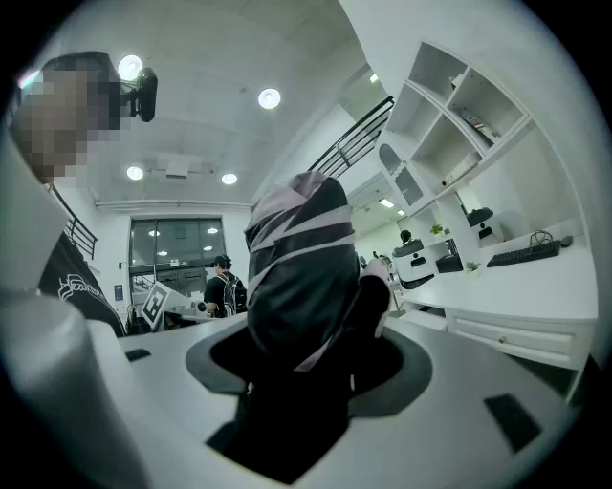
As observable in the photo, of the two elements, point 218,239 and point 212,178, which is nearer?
point 212,178

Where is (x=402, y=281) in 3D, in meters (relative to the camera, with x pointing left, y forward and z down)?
(-1.114, 1.474, 0.446)

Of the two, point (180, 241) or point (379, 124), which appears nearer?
point (379, 124)

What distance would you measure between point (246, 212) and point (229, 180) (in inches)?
61.03

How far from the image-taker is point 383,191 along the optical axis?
138.12 inches

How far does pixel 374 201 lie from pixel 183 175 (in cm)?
557.9

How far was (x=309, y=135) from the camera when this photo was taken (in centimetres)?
353.5

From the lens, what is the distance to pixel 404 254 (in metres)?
1.421

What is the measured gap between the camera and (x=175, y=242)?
153.63 inches

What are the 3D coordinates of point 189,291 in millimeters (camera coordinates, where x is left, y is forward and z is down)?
(3712, 3749, 1558)

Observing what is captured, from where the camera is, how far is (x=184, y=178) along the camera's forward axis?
3.191m

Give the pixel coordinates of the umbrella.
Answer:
(298, 272)

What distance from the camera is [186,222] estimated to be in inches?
170.04

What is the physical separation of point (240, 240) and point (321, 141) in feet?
14.095

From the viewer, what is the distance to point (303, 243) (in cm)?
8.1

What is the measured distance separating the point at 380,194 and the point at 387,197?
0.473 meters

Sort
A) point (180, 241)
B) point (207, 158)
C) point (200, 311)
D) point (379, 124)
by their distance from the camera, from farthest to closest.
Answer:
point (180, 241)
point (207, 158)
point (379, 124)
point (200, 311)

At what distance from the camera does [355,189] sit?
262.4 centimetres
